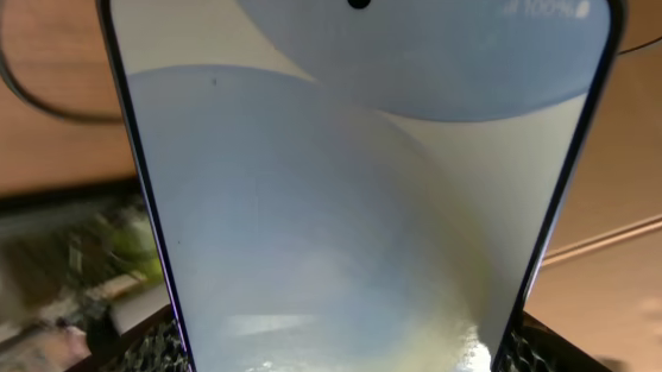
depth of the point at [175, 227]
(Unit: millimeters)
76 mm
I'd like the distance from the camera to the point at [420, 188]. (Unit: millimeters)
70 mm
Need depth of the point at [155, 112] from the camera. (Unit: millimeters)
66 mm
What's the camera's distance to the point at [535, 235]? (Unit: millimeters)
72 mm
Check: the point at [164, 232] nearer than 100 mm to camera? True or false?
true
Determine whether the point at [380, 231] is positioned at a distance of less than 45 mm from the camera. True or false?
false
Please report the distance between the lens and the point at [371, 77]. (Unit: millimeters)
62 mm
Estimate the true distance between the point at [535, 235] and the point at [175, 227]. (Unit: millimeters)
70 mm
